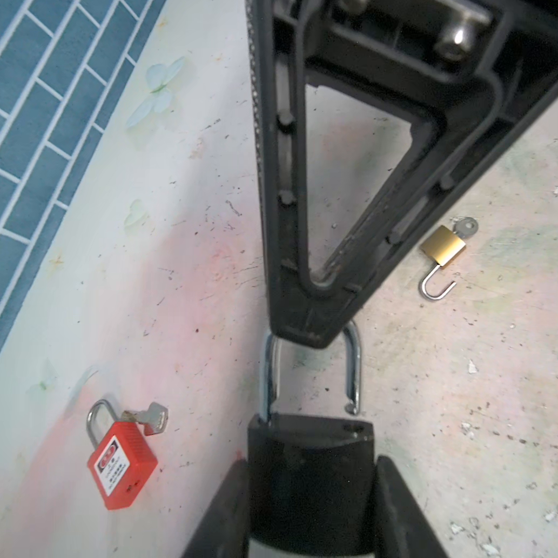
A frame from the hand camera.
### If I tell someone standing where the camera is to look right of the black padlock @ column 310, row 455 to find the red padlock @ column 123, row 462, is that correct advice?
No.

### Suppose the lens is sharp at the distance of the red padlock @ column 123, row 462. Is the black padlock @ column 310, row 455 blurry from being behind the focus or in front of the focus?
In front of the focus.

### Is the sign of range_to(the black padlock @ column 310, row 455) minus range_to(the red padlock @ column 123, row 462) positive or negative?
Negative.

### If you number the objects in this photo along a horizontal line so that the red padlock @ column 123, row 462 gets a smaller number than the black padlock @ column 310, row 455, do you start counting from the right or left?
Left.

